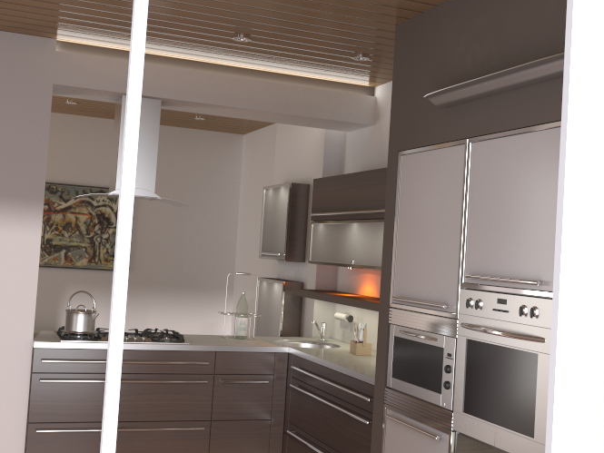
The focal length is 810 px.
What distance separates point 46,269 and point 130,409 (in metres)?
3.11

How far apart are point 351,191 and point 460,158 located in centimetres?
166

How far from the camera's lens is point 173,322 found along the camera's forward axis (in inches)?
315

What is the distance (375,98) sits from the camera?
5571 millimetres

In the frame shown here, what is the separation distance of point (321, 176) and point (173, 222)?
2499 mm

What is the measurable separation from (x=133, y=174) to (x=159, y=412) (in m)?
3.61

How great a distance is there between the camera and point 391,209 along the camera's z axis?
13.1ft

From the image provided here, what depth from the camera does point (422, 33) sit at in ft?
12.6

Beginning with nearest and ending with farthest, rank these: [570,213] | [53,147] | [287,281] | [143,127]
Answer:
[570,213]
[143,127]
[287,281]
[53,147]

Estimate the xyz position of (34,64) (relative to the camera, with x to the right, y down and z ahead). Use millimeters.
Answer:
(-1588, -958, 4710)

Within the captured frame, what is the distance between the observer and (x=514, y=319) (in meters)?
3.05

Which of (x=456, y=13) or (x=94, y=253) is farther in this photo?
(x=94, y=253)

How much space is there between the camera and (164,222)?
7970mm

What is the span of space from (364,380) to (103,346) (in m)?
1.61

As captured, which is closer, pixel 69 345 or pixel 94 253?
pixel 69 345

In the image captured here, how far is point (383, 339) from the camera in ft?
13.1

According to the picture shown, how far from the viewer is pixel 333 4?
12.5 feet

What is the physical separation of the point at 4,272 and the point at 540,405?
10.3 feet

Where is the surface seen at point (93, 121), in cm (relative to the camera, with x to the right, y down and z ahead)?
(-202, -102, 771)

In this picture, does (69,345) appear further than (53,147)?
No

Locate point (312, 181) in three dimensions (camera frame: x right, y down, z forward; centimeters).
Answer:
(8, -35, 612)

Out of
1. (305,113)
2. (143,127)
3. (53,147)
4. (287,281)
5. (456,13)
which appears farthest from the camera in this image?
(53,147)

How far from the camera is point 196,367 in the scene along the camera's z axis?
16.4 feet
